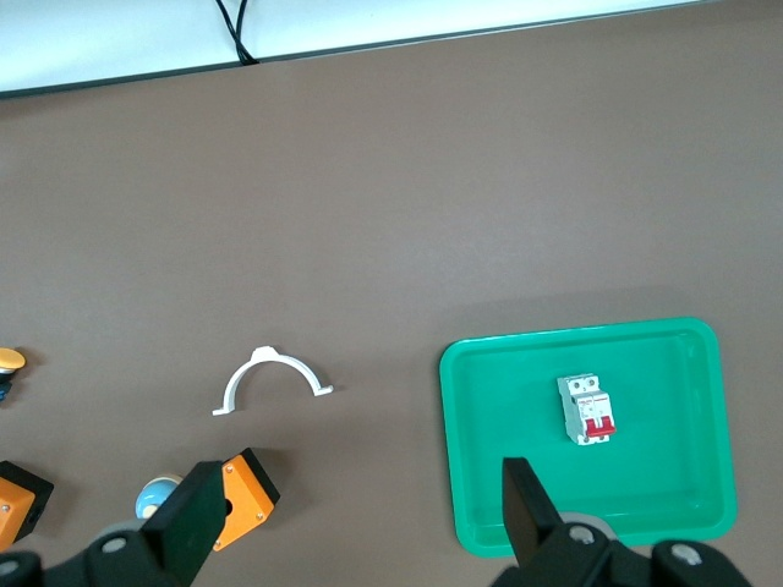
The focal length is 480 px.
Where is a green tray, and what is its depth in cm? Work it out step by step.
Location: (489, 489)
Opposite edges: (446, 453), (727, 425)
Apparent size = sqrt((727 - 446)^2 + (453 - 425)^2) = 282 px
True size ≈ 33.4 cm
Depth = focal length * true size / apparent size = 480 * 33.4 / 282 = 56.9 cm
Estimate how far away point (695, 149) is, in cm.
58.4
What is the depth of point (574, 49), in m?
0.592
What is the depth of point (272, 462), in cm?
59.9
